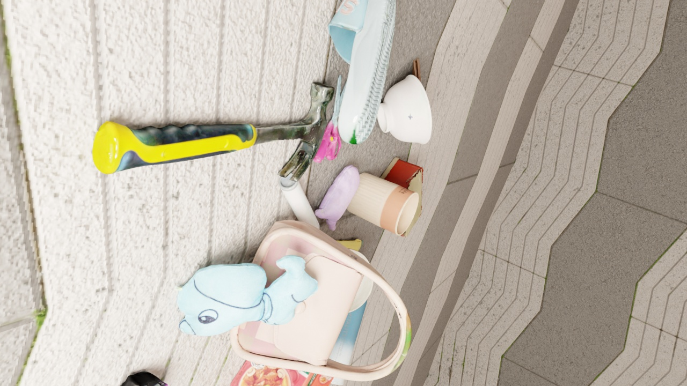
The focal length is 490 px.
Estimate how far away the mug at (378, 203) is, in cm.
89.0
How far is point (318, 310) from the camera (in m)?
0.614
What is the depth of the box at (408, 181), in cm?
102.9
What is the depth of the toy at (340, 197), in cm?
79.7
